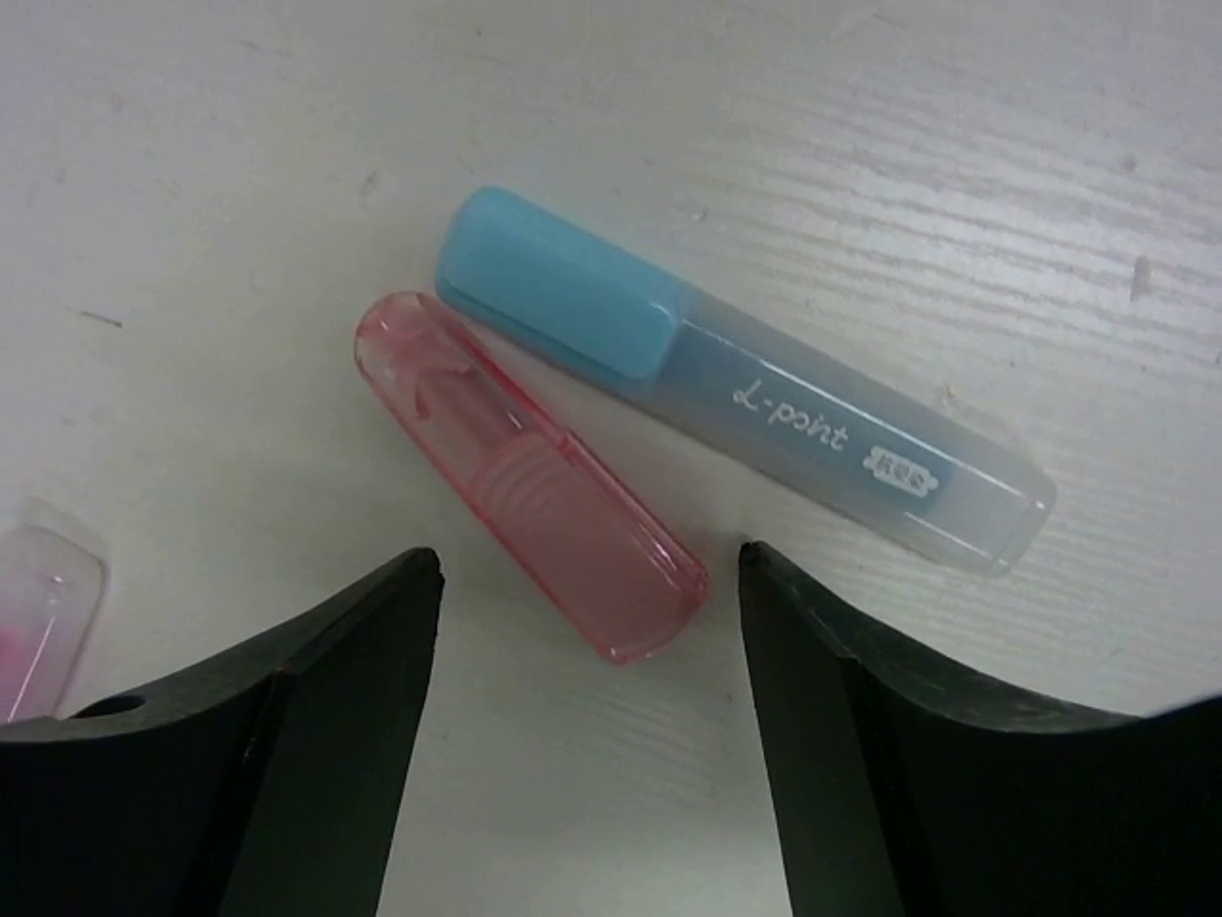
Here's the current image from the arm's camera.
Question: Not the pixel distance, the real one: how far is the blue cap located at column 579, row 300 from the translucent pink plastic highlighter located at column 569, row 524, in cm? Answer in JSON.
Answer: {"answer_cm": 4.2}

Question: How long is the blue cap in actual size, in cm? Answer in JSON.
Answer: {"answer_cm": 4.3}

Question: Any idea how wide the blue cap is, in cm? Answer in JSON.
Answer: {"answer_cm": 2.3}

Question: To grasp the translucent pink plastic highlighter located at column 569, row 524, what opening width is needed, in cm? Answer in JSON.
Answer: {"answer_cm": 2.4}

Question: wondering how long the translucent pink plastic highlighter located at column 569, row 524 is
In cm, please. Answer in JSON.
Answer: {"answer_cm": 8.5}

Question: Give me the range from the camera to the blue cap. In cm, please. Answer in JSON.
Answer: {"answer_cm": 13.1}

